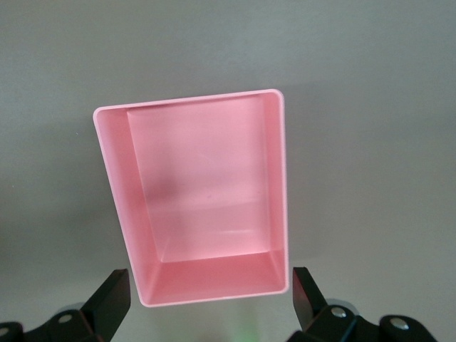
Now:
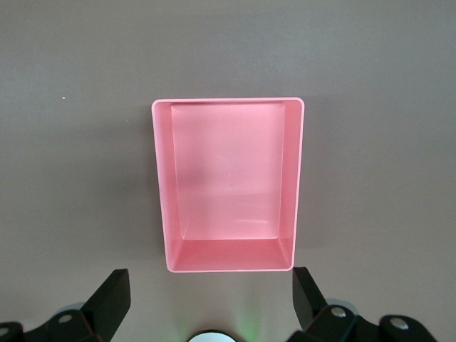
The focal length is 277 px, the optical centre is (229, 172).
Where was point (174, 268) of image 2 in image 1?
[150, 299]
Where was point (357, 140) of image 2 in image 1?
[351, 132]
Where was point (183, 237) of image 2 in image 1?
[161, 260]
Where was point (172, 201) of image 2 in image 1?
[141, 223]
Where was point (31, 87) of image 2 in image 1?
out of view
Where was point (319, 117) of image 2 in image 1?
[304, 108]
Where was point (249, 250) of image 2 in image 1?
[236, 269]
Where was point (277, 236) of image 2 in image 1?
[268, 249]
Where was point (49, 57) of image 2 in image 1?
out of view
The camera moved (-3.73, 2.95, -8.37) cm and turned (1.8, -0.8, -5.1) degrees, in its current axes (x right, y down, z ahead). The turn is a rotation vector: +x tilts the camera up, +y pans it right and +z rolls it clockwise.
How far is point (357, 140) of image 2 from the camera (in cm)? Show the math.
Match in image 1: (351, 132)
Lens distortion: small
With the camera's turn undone = (351, 132) rotated by (-1.8, 0.8, 5.1) degrees = (358, 152)
Disparity in y = 152 - 140 = 12 px
Pixels from centre = 152 - 172 = -20 px
Depth = (focal length * move down - pixels from centre * move ahead) / disparity = (277 * 2.95 - (-20) * (-8.37)) / 12 = (817.15 - 167.4) / 12 = 649.75 / 12 = 54.1 cm
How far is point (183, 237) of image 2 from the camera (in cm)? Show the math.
Match in image 1: (161, 260)
Lens distortion: small
With the camera's turn undone = (161, 260) rotated by (-1.8, 0.8, 5.1) degrees = (156, 263)
Disparity in x = 156 - 183 = -27 px
Pixels from centre = 156 - 229 = -73 px
Depth = (focal length * move right - pixels from centre * move ahead) / disparity = (277 * (-3.73) - (-73) * (-8.37)) / (-27) = (-1033.21 - 611.01) / (-27) = -1644.22 / (-27) = 60.9 cm
